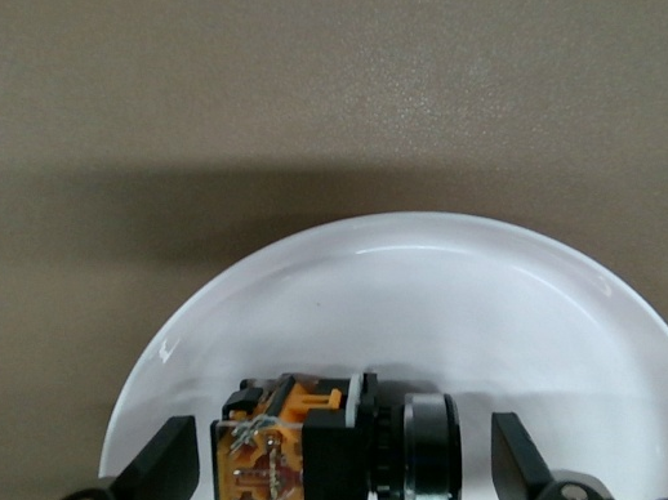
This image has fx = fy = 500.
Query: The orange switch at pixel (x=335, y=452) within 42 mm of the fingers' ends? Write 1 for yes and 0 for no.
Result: 1
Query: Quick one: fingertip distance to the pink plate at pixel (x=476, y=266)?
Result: 6.8 cm.
